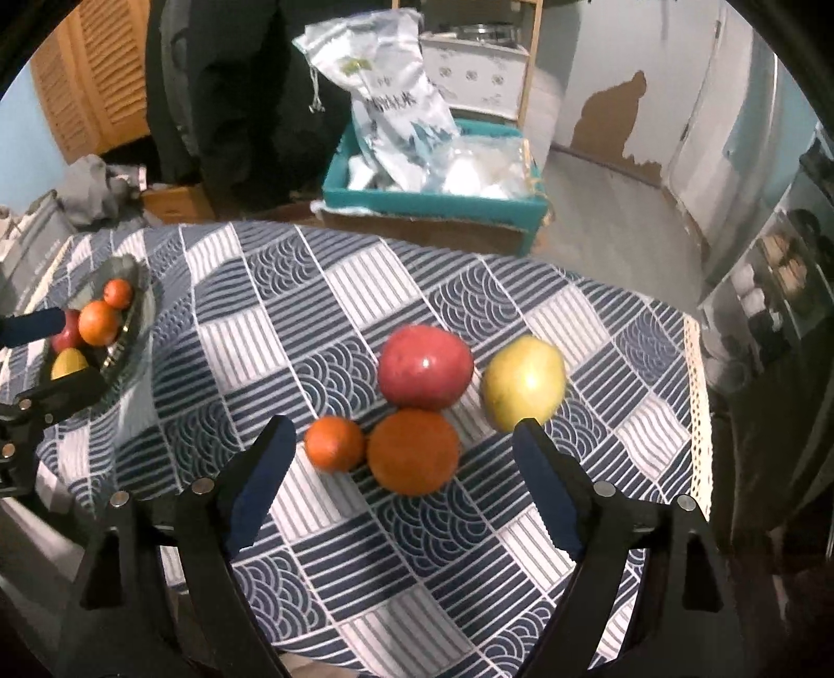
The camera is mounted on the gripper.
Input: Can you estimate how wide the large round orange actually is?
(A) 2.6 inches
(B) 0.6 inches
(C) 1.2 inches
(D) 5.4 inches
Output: A
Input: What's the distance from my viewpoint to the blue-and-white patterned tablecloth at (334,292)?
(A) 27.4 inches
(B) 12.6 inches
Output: B
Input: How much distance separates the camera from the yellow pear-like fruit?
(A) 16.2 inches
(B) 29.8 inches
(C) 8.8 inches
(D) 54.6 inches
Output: C
